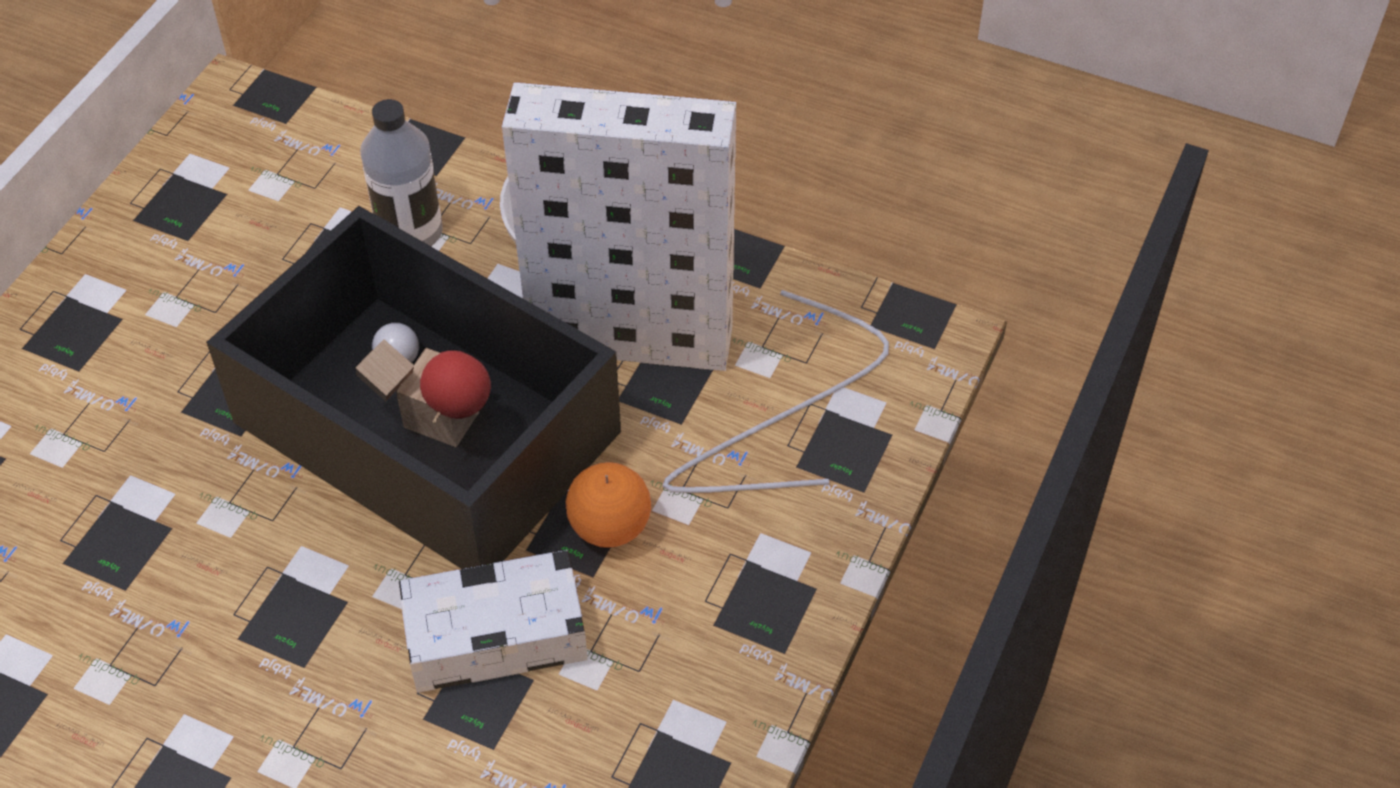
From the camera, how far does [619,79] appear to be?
2959 millimetres

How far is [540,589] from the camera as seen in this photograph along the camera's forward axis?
1.569 metres

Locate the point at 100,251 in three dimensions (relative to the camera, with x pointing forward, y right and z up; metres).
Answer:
(1.865, -0.598, 0.142)

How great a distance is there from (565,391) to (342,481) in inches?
8.96

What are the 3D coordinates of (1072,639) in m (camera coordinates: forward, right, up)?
(2.347, 0.467, -0.308)

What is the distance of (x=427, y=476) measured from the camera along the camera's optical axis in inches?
61.19

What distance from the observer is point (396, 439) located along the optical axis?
172.1 cm

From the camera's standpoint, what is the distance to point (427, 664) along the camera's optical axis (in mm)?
1534

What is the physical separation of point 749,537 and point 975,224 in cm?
122.9

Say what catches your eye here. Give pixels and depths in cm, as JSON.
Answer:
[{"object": "bottle", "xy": [401, 173], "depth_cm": 177.2}, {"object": "block", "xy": [384, 370], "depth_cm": 165.8}]

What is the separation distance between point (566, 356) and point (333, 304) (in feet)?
0.818

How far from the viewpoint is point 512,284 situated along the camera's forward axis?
183.8cm

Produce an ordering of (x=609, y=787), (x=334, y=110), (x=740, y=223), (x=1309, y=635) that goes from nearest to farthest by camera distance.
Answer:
(x=609, y=787), (x=334, y=110), (x=1309, y=635), (x=740, y=223)

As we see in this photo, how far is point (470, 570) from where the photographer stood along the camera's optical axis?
62.23 inches

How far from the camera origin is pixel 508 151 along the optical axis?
1.570 m

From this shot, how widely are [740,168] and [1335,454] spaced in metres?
0.956

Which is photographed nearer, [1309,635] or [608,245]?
[608,245]

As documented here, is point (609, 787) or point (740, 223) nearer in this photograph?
point (609, 787)
